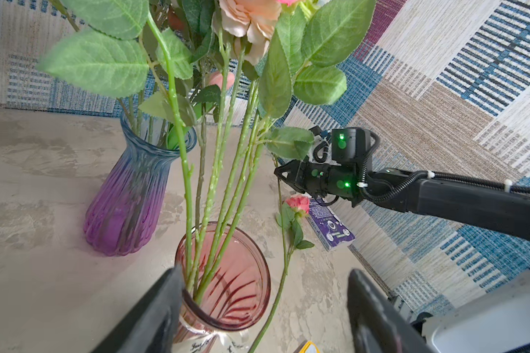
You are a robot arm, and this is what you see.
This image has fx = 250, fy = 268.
To bring the purple vase at <125, 206> within the gripper's grasp, should the gripper travel toward the camera image's left side? -> yes
Reading this image like a line of Arabic text, which would you reach first, the purple vase at <125, 206> or the pinkish vase at <231, 309>? -> the pinkish vase
If y coordinates were measured upward from the bottom edge of the photo, which of the pinkish vase at <231, 309> or the purple vase at <125, 206> would have the smaller y? -> the pinkish vase
